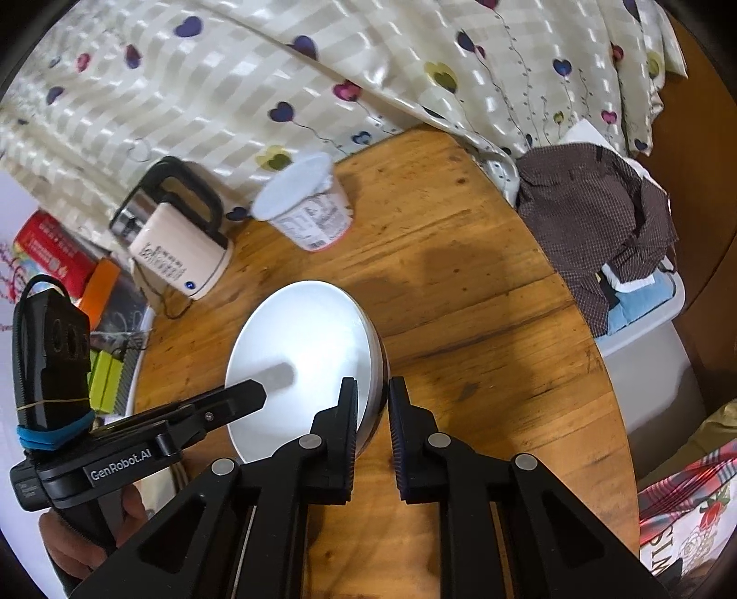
Comparing how far pixel (243, 217) and pixel (515, 410) are from the camera, the nearer is pixel (515, 410).
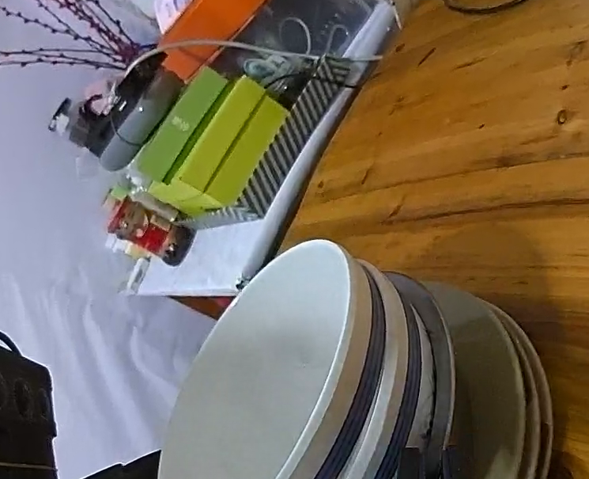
Comparing how far pixel (359, 52) and pixel (465, 245) are from the camera, the nearer is pixel (465, 245).
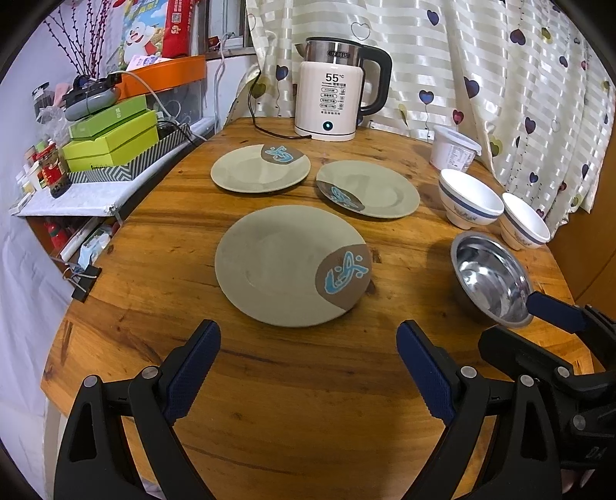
Comparing how far pixel (415, 442) and pixel (466, 355) are from the camera, the nearer is pixel (415, 442).
